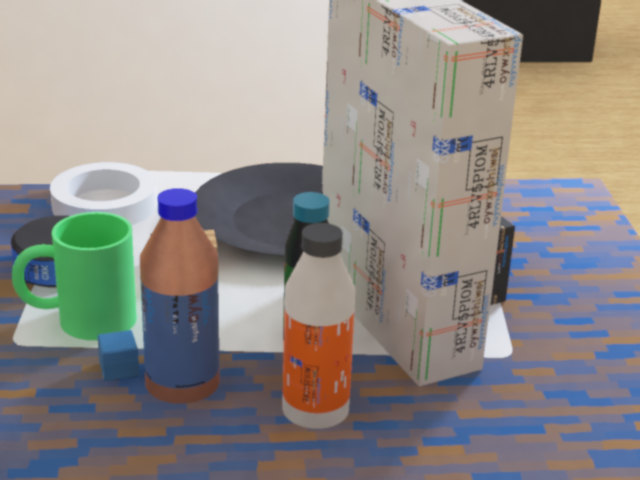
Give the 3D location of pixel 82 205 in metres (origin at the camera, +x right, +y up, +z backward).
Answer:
(-0.239, 0.035, -1.189)

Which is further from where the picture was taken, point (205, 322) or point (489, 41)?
point (205, 322)

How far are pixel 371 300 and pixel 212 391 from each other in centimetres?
16.5

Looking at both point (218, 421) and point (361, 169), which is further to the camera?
point (361, 169)

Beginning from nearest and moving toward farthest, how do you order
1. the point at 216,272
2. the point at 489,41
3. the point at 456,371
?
the point at 489,41, the point at 216,272, the point at 456,371

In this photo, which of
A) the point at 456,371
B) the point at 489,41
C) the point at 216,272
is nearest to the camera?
the point at 489,41

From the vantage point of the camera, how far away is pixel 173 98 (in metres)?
2.551

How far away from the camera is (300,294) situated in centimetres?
87.5

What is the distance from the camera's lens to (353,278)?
41.52 inches

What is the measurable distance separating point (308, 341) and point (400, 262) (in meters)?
0.122

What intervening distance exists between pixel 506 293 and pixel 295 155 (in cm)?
158.3

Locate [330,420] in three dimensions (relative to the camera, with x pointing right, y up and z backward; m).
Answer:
(0.008, -0.142, -0.926)

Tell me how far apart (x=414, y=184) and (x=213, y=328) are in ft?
0.639

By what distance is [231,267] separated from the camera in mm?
1139

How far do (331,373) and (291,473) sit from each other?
0.267ft

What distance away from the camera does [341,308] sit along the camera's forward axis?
0.878m

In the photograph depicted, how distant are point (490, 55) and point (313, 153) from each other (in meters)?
1.798

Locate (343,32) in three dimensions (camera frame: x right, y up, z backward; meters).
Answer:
(0.020, 0.172, -0.980)

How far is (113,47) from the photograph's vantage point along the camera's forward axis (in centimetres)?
248.4

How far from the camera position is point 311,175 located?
1289 mm

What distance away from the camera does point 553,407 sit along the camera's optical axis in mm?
960

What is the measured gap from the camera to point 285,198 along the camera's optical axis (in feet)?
4.138

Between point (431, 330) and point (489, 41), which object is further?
point (431, 330)
